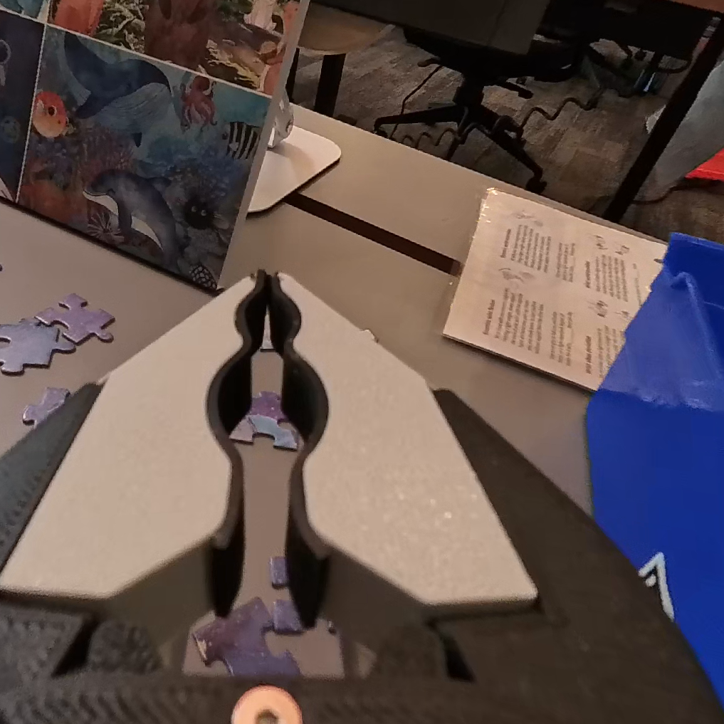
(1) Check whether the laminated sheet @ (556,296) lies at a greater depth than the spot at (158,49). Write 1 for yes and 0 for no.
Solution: 1
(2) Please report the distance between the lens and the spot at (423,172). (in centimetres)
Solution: 51.4 centimetres
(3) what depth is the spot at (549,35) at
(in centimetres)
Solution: 205.3 centimetres
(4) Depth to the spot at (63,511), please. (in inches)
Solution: 2.7 inches
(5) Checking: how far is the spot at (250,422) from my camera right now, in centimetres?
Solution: 26.7 centimetres
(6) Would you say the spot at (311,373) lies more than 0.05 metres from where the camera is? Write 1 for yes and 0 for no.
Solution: 1
